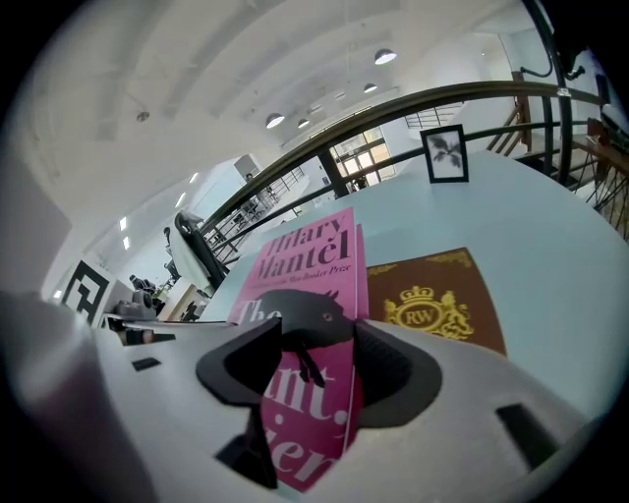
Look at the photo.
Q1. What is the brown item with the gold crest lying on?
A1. It is lying on the pale, light-coloured tabletop.

Q2. Which of these is closer to the viewer: point <327, 305> or point <298, 159>?
A2. point <327, 305>

Q3. Which has the lower depth value, the pink cover at <305, 264> or point <317, 219>?
A3. pink cover at <305, 264>

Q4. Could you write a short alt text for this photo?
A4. A wide-angle view of a gripper at a pink Hilary Mantel book on a pale table, in a bright white room with hanging lamps.

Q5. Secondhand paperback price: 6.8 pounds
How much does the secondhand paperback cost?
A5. The secondhand paperback costs 6.8 pounds.

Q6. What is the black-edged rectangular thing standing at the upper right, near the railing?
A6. A small framed picture

